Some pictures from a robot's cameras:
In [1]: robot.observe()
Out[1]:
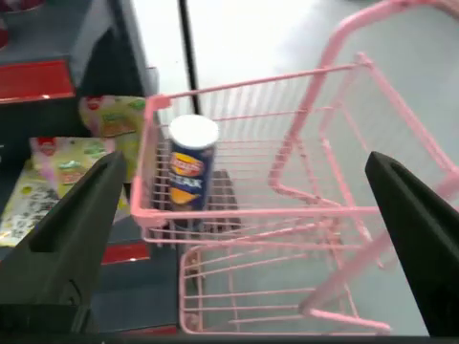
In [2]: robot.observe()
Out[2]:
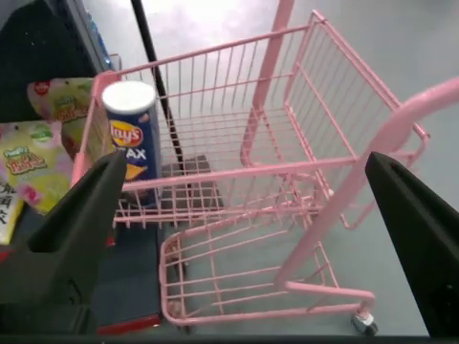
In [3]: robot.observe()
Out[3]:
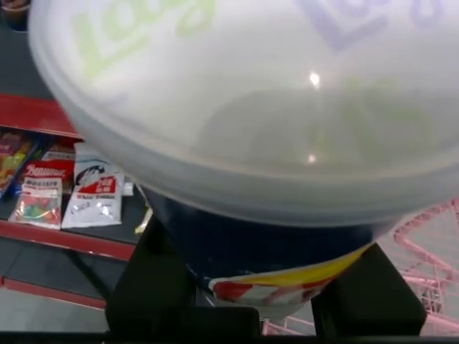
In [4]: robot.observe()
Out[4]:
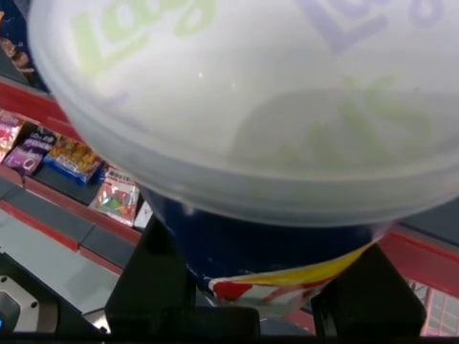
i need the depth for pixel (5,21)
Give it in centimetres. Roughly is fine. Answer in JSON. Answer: {"answer_cm": 30}
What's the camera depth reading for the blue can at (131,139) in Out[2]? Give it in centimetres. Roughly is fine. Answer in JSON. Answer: {"answer_cm": 42}
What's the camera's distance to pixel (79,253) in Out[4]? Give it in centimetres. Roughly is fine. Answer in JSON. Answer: {"answer_cm": 115}
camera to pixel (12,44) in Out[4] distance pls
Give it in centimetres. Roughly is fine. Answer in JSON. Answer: {"answer_cm": 32}
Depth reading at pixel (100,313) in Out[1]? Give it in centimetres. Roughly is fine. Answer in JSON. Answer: {"answer_cm": 93}
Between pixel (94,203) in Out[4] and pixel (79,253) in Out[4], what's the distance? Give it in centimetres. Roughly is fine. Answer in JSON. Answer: {"answer_cm": 52}
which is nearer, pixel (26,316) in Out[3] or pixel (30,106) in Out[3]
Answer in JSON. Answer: {"answer": "pixel (30,106) in Out[3]"}
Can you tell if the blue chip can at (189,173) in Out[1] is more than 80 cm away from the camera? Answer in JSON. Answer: {"answer": false}
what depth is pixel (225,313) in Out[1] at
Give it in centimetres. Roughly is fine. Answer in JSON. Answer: {"answer_cm": 104}
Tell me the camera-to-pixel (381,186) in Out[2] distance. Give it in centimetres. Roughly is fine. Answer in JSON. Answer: {"answer_cm": 11}
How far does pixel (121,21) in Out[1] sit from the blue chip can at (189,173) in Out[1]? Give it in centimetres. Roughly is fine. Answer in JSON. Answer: {"answer_cm": 34}
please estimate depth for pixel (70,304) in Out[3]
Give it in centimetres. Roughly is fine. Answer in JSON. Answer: {"answer_cm": 104}
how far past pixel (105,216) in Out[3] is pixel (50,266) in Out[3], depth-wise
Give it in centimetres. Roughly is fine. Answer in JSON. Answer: {"answer_cm": 34}
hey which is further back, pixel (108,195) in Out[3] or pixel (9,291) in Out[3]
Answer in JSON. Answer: {"answer": "pixel (9,291) in Out[3]"}
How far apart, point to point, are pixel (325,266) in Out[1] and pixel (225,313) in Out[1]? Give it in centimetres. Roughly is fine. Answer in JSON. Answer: {"answer_cm": 41}
